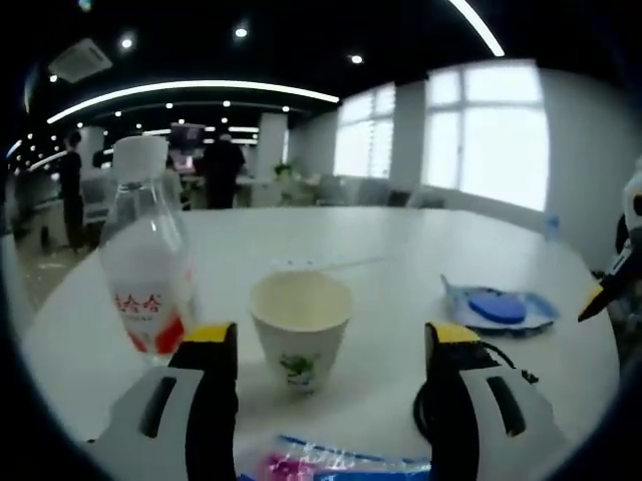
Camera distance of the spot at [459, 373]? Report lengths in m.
0.06 metres
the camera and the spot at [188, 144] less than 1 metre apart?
nope
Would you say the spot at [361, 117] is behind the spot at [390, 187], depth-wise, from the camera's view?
yep
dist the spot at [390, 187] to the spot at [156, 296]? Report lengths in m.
2.68 metres
